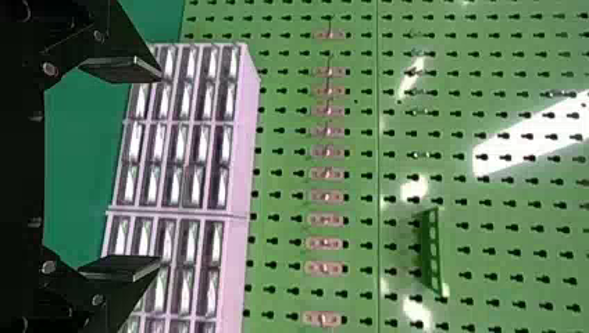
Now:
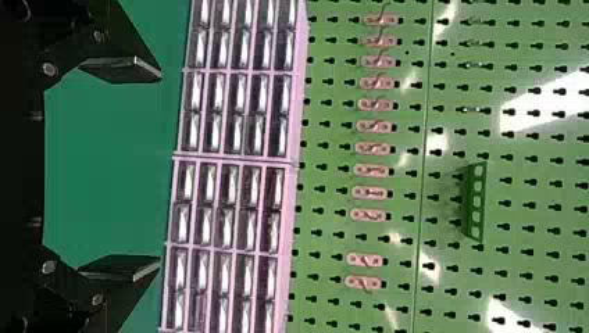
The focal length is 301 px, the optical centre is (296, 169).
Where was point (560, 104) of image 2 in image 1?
[505, 148]
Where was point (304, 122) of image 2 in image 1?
[256, 172]
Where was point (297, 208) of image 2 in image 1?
[249, 263]
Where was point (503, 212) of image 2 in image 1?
[463, 260]
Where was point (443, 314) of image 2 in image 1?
out of view
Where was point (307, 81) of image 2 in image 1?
[258, 130]
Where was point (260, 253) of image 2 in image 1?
[196, 317]
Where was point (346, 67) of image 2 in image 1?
[297, 116]
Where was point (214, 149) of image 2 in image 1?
[151, 202]
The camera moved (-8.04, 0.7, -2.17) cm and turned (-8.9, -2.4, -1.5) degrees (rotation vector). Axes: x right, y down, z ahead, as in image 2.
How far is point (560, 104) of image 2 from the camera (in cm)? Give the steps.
In image 1: (505, 148)
Lens distortion: small
Without the rotation = (505, 148) rotated by (8.9, 2.4, 1.5) degrees = (530, 105)
Disparity in x = 530 - 560 = -30 px
Pixels from centre = 530 - 296 = 234 px
Depth = (focal length · move right - pixels from centre · move ahead) / disparity = (301 · (-8.04) - 234 · (-2.17)) / (-30) = (-2420.04 - (-507.78)) / (-30) = -1912.26 / (-30) = 63.7 cm
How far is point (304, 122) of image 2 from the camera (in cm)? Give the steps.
In image 1: (256, 172)
Lens distortion: small
Without the rotation = (256, 172) rotated by (8.9, 2.4, 1.5) degrees = (269, 124)
Disparity in x = 269 - 304 = -35 px
Pixels from centre = 269 - 296 = -27 px
Depth = (focal length · move right - pixels from centre · move ahead) / disparity = (301 · (-8.04) - (-27) · (-2.17)) / (-35) = (-2420.04 - 58.59) / (-35) = -2478.63 / (-35) = 70.8 cm
